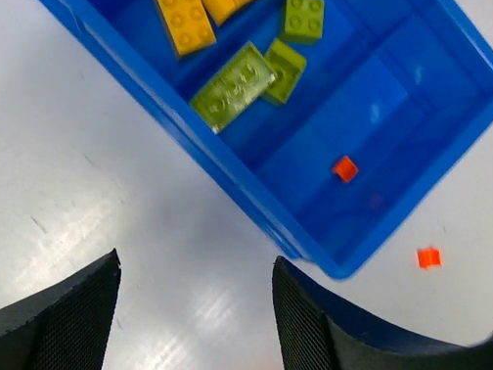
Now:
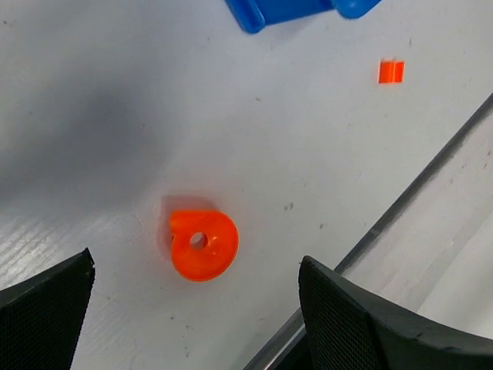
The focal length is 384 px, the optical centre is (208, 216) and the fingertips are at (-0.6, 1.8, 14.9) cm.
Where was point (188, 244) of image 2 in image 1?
out of view
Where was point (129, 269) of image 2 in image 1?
out of view
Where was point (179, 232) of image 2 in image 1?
out of view
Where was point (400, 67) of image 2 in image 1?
[436, 254]
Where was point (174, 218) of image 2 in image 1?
out of view
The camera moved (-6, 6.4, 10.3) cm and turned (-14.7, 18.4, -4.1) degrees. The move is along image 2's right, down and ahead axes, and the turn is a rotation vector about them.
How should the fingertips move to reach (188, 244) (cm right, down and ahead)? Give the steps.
In image 1: out of view, so can't triangulate
Estimated depth ≈ 24.4 cm
Right of the camera = (x - centre x) × depth / focal length = (188 - 208) × 24.4 / 384 = -1.3 cm
Down from the camera = (y - centre y) × depth / focal length = (244 - 216) × 24.4 / 384 = 1.8 cm
From the fingertips = (right, down, depth) - fingertips = (-1.3, 1.8, 24.4) - (-0.6, 1.8, 14.9) = (-0.7, 0.0, 9.5) cm
If I closed now, would that point be between the fingertips? no
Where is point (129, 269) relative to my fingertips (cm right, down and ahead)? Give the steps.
In image 1: out of view, so can't triangulate
Estimated depth ≈ 24.4 cm
Right of the camera = (x - centre x) × depth / focal length = (129 - 208) × 24.4 / 384 = -5.0 cm
Down from the camera = (y - centre y) × depth / focal length = (269 - 216) × 24.4 / 384 = 3.4 cm
From the fingertips = (right, down, depth) - fingertips = (-5.0, 3.4, 24.4) - (-0.6, 1.8, 14.9) = (-4.4, 1.6, 9.5) cm
If I closed now, would that point be between the fingertips? no
